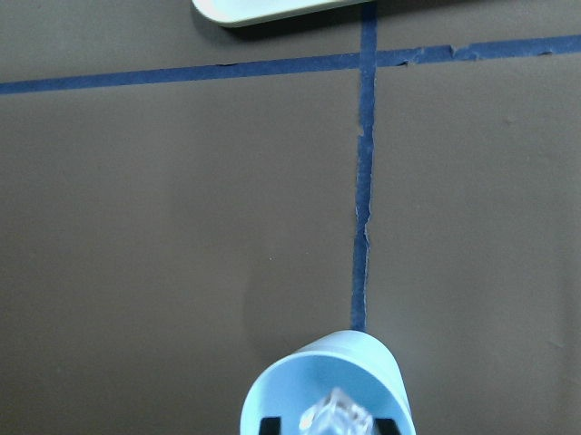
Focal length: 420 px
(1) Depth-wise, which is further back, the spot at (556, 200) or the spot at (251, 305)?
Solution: The spot at (251, 305)
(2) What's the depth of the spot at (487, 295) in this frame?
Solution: 237 millimetres
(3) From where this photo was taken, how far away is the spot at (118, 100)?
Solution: 312 millimetres
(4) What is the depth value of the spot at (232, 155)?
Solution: 284 millimetres
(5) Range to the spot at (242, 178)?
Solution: 282 millimetres
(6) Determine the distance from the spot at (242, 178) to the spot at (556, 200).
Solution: 186 millimetres
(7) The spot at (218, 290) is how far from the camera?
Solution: 286 millimetres
